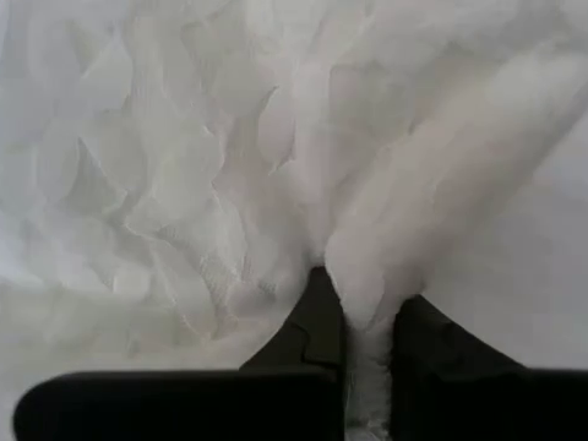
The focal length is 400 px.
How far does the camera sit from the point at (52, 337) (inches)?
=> 5.9 in
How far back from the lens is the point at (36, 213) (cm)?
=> 14.4 cm
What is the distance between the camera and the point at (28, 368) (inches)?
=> 6.1 in
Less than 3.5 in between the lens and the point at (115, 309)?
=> no
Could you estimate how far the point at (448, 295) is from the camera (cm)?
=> 11.9 cm
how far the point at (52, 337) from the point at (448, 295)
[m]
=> 0.141 m
